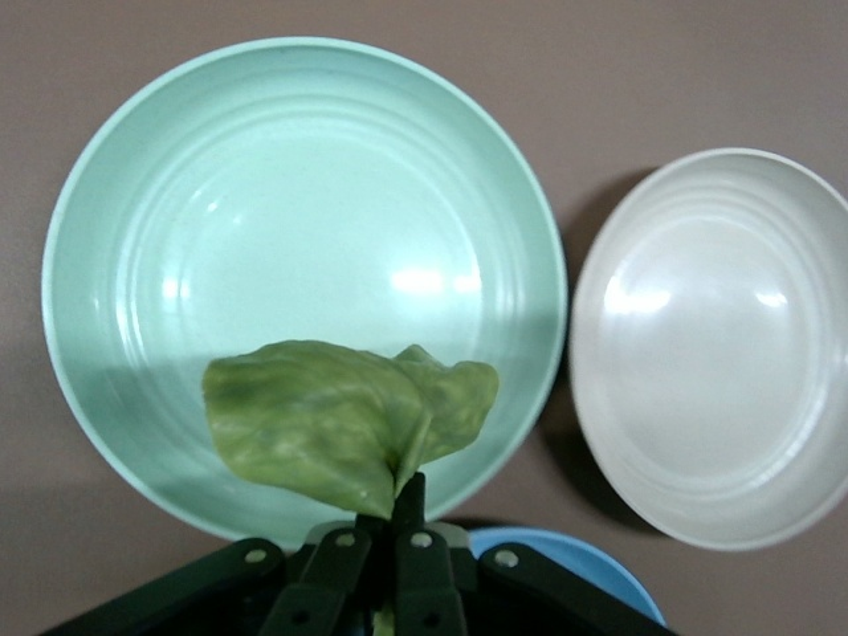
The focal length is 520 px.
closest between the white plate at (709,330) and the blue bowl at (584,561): The blue bowl.
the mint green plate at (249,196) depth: 21.4 cm.
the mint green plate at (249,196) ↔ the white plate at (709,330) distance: 25.7 cm.
